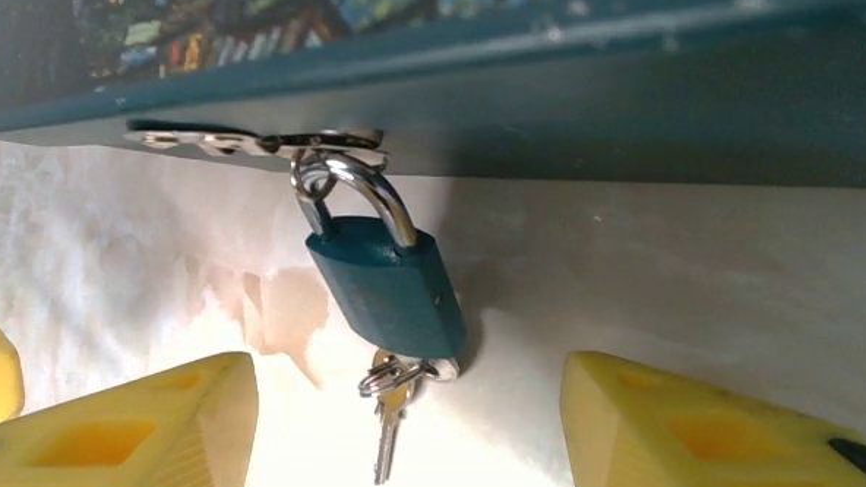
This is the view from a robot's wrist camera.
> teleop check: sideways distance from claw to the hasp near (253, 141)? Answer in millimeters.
22 mm to the left
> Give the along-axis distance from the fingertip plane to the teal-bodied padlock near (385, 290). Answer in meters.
0.009 m
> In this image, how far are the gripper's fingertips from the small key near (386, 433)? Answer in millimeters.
40 mm
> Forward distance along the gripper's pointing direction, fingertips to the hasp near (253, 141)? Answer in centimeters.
0.6 cm
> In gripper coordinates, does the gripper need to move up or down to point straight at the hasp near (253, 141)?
up
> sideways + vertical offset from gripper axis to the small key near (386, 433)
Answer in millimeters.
5 mm to the left / 35 mm down
